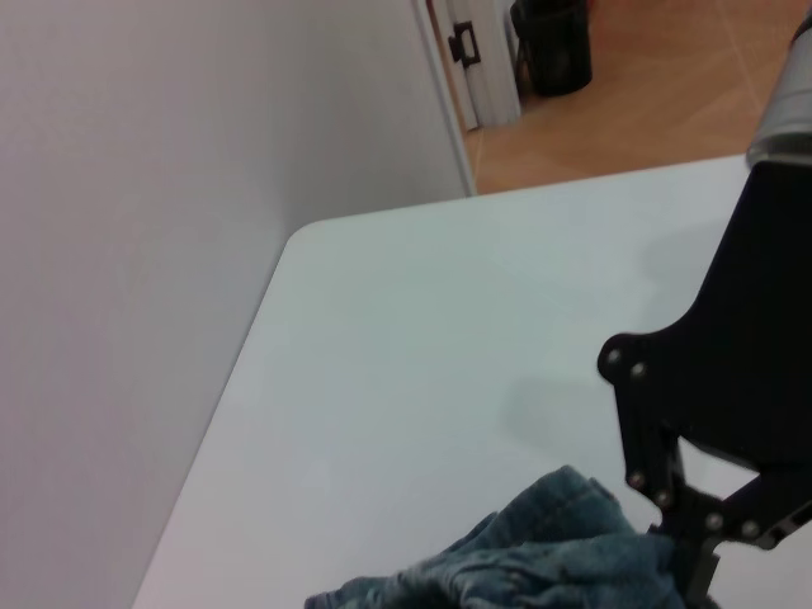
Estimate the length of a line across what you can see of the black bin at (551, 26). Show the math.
Physical size ≈ 18.2 cm
Edges: (521, 49), (589, 43)
Size in the image = √((589 − 521)² + (49 − 43)²) = 68 px
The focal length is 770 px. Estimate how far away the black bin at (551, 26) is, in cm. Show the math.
Depth = focal length × physical size ÷ size in the image = 770 × 18.2 ÷ 68 = 206.1 cm
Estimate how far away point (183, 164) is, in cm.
54.7
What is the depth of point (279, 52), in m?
0.723
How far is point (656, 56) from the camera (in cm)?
215.5
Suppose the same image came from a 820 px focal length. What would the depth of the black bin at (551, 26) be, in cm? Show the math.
Depth = focal length × physical size ÷ size in the image = 820 × 18.2 ÷ 68 = 219.5 cm
